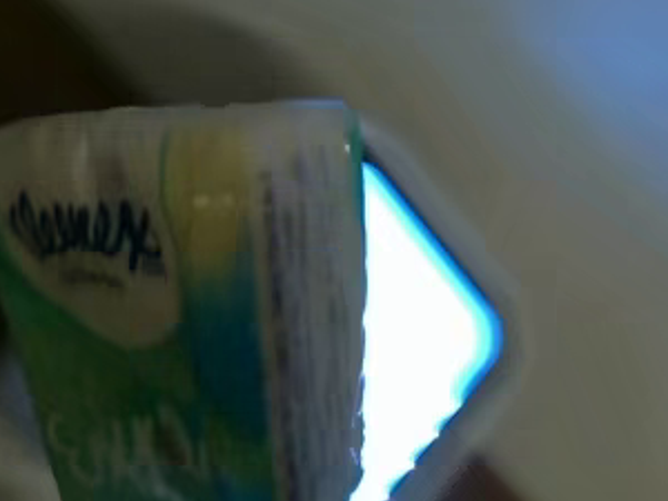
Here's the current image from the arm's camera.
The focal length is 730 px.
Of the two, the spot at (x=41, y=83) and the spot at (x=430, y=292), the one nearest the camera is the spot at (x=430, y=292).
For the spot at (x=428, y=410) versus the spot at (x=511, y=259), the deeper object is the spot at (x=511, y=259).
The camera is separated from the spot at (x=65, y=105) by twenty-two centimetres.
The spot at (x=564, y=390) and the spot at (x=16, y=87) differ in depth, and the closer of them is the spot at (x=16, y=87).
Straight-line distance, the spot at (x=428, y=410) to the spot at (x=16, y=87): fifteen centimetres.
